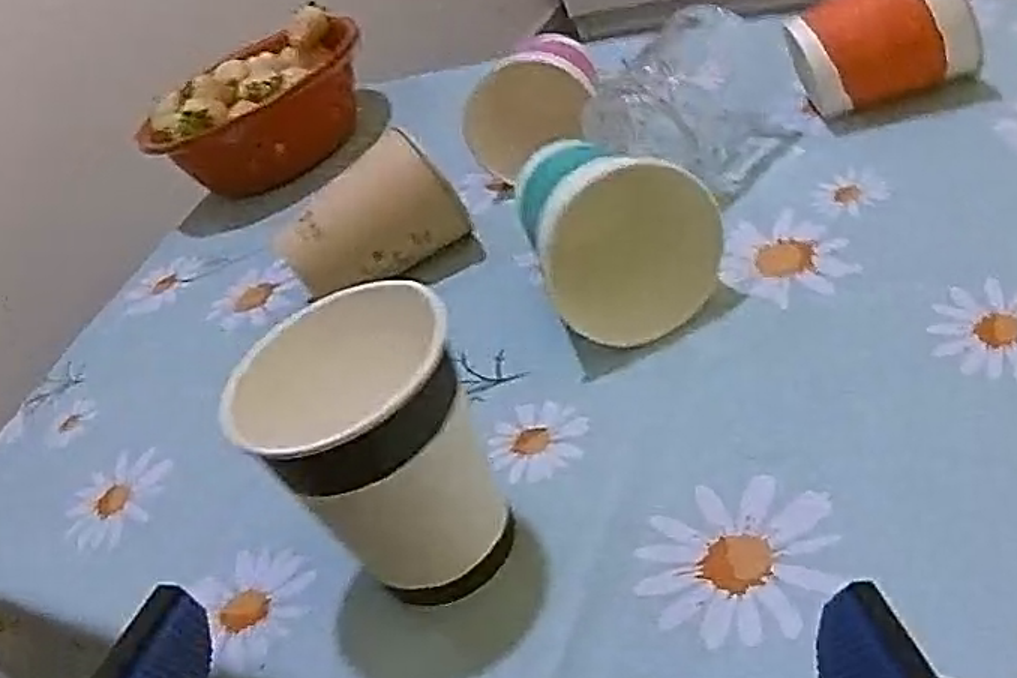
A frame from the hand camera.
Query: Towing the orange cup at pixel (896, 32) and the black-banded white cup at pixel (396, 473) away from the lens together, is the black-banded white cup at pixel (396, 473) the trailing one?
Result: yes
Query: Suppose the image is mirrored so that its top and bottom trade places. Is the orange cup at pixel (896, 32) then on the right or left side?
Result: right
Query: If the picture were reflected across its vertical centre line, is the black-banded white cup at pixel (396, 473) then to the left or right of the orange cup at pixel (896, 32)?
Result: right
